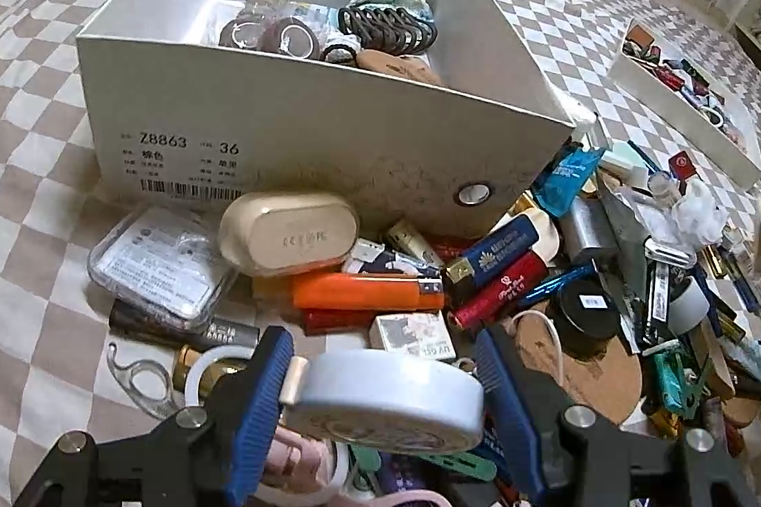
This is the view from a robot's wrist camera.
[request] Measure the straight-line distance from the big white box at column 331, row 127 to the tan oval case at column 288, row 233.
[reply] About 0.055 meters
[request] What distance separates the orange lighter at column 368, row 291 from the round white tape roll at column 389, row 399?
[reply] About 0.134 meters
[request] Does the tan oval case have a width larger than 0.017 meters? (yes/no)
[reply] Yes
[request] What's the distance from my viewpoint to the black hair clip?
[reply] About 0.360 meters
